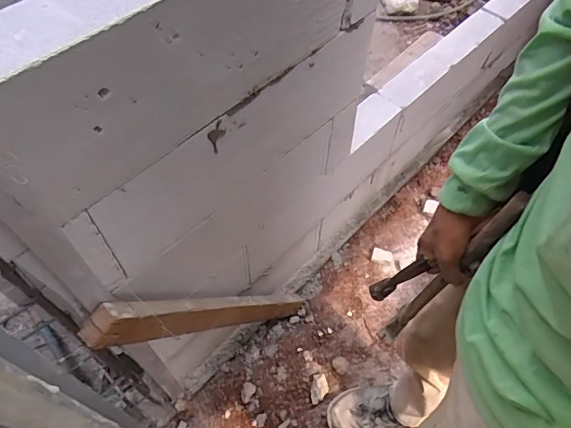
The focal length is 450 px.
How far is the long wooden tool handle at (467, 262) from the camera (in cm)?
61.0
